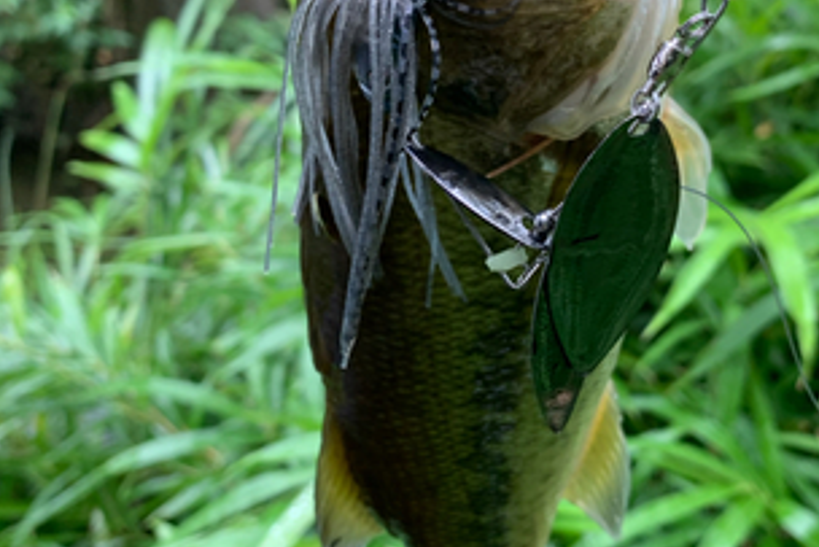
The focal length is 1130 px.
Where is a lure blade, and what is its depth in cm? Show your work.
Location: (612, 241)
Edges: (572, 367), (650, 122)
Apparent size = √((650 - 572)² + (367 - 122)²) = 257 px
Physical size ≈ 4.3 cm
Distance = focal length × physical size / apparent size = 1130 × 4.3 / 257 = 18.9 cm
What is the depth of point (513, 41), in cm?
21.4
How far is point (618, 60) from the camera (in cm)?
22.2
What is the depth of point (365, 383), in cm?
26.2
